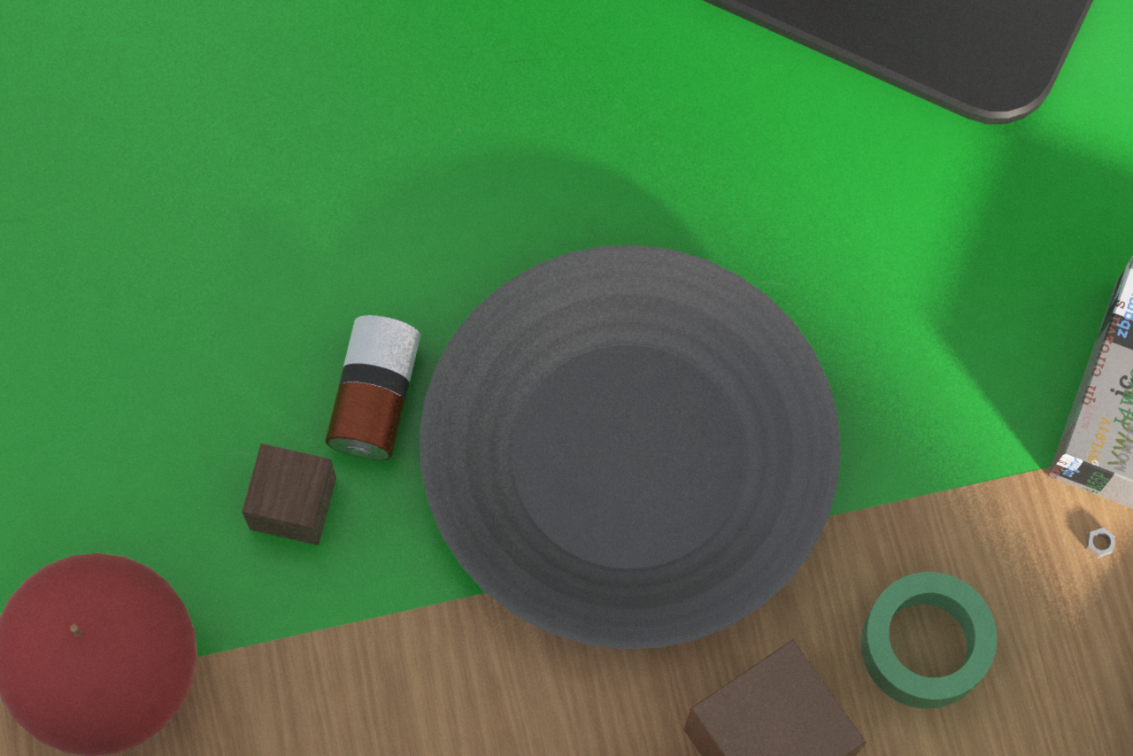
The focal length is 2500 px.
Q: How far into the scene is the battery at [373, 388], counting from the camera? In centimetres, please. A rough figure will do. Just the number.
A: 94
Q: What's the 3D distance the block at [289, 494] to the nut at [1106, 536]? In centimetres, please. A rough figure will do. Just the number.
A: 31
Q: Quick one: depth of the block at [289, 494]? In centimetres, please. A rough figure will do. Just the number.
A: 93
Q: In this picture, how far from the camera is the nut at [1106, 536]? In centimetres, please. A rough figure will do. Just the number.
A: 95
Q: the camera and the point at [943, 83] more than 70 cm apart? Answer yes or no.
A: Yes.
